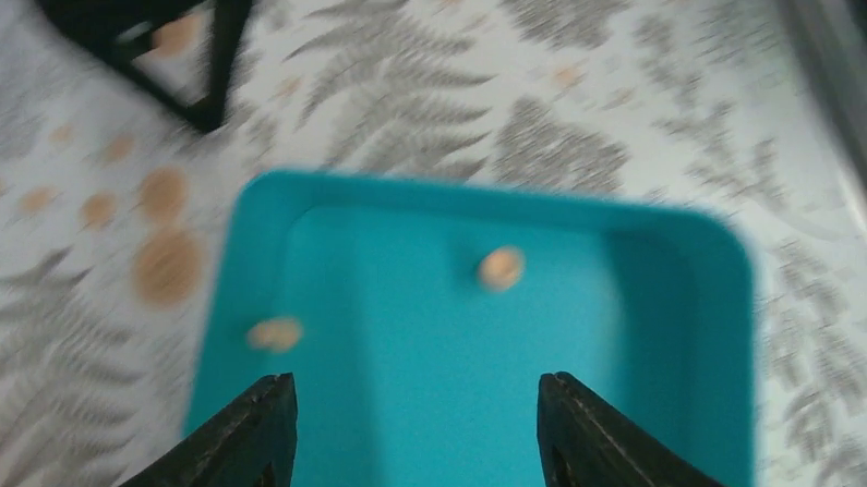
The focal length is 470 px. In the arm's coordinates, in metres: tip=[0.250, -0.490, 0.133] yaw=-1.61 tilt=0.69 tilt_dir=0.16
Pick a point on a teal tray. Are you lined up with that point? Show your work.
Teal tray: pixel (425, 351)
Where the gripper would land if lowered straight down: (460, 370)
Offset right in the picture ≈ -0.014 m
Offset up in the picture ≈ 0.008 m
Picture right, in the arm's axes = (cos(yaw), sin(yaw)) = (cos(-1.61), sin(-1.61)) = (-0.039, -0.999)
Picture up, in the arm's axes = (-sin(yaw), cos(yaw)) = (0.999, -0.039)
Move = offset right × picture right + offset up × picture up = -0.014 × (-0.039, -0.999) + 0.008 × (0.999, -0.039) = (0.009, 0.014) m
New position = tip + move = (0.250, -0.490) + (0.009, 0.014) = (0.259, -0.476) m
Distance to move = √(0.009² + 0.014²) = 0.017 m
Lined up (within 0.02 m)? 0.017 < 0.02, so yes
